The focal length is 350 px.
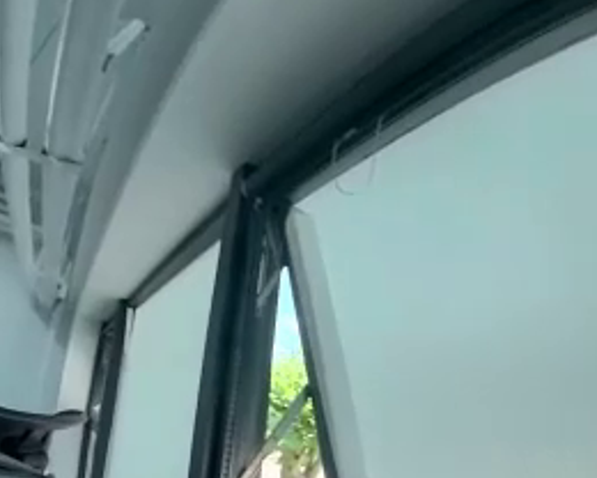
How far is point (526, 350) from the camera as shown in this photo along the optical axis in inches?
18.42

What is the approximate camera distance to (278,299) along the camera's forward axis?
2.704 ft

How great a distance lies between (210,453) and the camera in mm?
590

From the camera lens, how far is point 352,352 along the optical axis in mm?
726

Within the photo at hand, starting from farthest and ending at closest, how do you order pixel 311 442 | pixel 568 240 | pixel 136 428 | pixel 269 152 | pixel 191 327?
pixel 136 428, pixel 191 327, pixel 269 152, pixel 311 442, pixel 568 240

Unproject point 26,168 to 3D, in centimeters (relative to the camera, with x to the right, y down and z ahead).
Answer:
(-116.0, -36.4, 129.3)

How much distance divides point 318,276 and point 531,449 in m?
0.560

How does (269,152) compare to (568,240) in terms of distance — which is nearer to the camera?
(568,240)

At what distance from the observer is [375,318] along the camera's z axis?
69.5 centimetres

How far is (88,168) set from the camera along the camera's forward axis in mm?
1257

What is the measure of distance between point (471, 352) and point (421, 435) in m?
0.192

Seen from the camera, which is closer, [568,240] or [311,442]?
[568,240]

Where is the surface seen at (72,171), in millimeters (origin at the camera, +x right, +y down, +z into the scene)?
(-879, -306, 1244)

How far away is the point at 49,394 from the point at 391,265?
10.612 ft

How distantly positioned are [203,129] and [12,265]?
11.660 ft

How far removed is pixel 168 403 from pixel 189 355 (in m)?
0.256

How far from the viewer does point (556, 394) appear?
0.420 m

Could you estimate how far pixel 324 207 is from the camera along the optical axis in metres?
0.842

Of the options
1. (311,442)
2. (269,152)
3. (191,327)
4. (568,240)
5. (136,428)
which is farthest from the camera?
(136,428)

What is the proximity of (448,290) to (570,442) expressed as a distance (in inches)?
12.31

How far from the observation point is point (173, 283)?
1.510m

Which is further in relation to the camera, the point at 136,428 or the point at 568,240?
the point at 136,428

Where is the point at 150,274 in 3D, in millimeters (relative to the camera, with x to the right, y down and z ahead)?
(-745, 159, 1660)
